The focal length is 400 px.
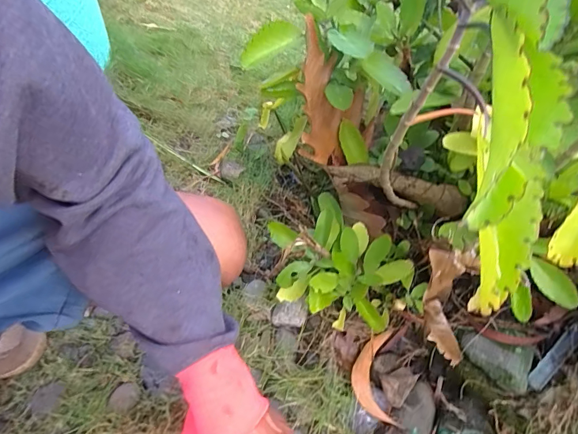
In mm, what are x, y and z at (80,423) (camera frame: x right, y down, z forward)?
(-251, 249, 497)

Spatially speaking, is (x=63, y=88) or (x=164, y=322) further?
(x=164, y=322)

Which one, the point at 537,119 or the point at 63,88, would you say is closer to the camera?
the point at 537,119

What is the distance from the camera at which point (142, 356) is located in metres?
0.551

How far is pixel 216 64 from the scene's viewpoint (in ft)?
3.816

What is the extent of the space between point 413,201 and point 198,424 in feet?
1.226

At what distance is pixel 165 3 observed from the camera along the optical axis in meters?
1.443

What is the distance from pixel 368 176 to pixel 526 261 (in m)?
0.301

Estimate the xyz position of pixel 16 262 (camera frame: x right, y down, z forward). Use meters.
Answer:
(-0.245, 0.041, 0.374)

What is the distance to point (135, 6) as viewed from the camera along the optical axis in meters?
1.362

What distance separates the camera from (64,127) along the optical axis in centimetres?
26.2

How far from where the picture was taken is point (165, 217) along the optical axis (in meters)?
0.348

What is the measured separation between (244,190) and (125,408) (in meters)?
0.410

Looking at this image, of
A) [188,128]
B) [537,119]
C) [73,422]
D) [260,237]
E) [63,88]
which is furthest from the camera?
[188,128]

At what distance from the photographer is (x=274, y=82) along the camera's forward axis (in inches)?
21.02

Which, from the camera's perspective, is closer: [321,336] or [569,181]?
[569,181]

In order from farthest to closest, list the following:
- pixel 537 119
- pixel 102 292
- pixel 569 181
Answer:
pixel 569 181
pixel 102 292
pixel 537 119

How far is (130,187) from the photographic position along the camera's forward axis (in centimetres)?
33.5

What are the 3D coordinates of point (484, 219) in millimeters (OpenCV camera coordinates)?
(94, 1, 186)

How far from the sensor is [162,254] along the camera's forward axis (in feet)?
1.146

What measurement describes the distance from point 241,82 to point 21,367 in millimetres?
833

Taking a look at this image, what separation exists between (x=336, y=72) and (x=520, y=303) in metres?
0.355

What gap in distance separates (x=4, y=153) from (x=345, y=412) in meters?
0.436
